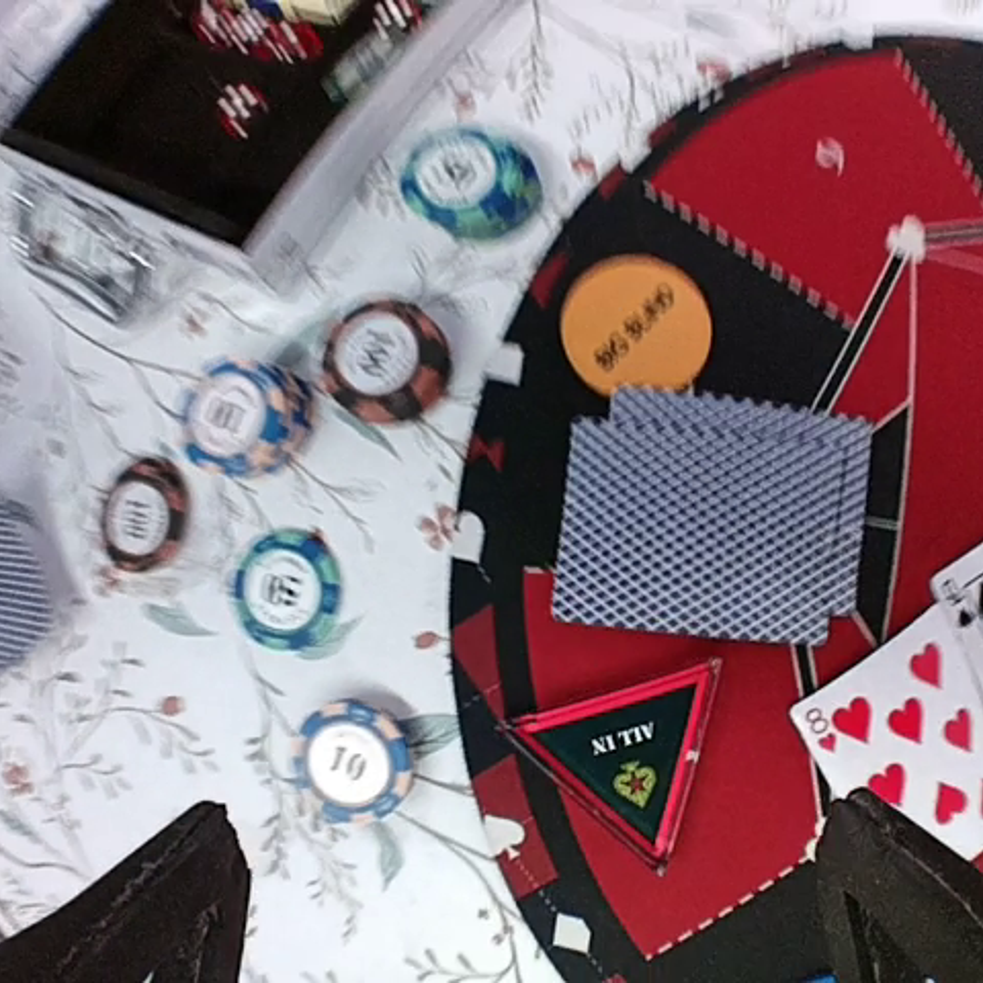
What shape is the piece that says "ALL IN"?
A triangle
Report the orange button at pixel (637,326)'s offset above or below the gripper's aim line in the tool frame. (in mm) Roughly is fine.
41 millimetres up
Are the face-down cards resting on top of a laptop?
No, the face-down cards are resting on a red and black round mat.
To get my fingers lined up with the orange button at pixel (637,326), which way and how far do I move sideways? (in mm) Roughly is fine.
36 millimetres right
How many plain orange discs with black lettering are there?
Just one
How far ahead of the fingertips, along the approach axis, is the orange button at pixel (637,326)? (in mm) Roughly is fine.
~156 millimetres
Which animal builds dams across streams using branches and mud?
Beavers build dams across streams with branches and mud.
